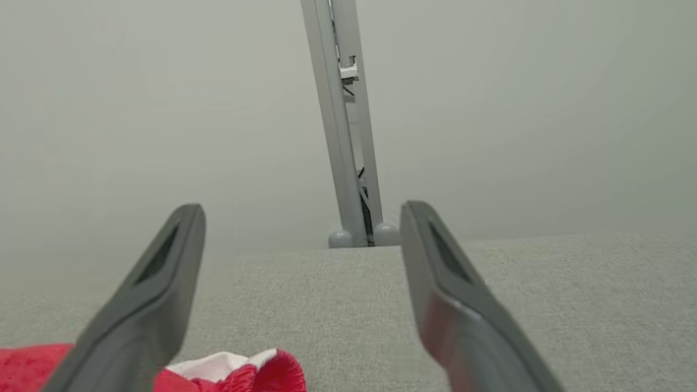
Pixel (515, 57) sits 24.9 inches from the camera.
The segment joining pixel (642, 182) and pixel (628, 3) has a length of 9.6 inches.
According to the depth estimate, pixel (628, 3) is 23.3 inches from the camera.
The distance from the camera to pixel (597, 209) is 28.5 inches.
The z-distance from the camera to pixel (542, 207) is 28.7 inches.
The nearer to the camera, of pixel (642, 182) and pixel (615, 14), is pixel (615, 14).
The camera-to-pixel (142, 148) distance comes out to 28.3 inches.
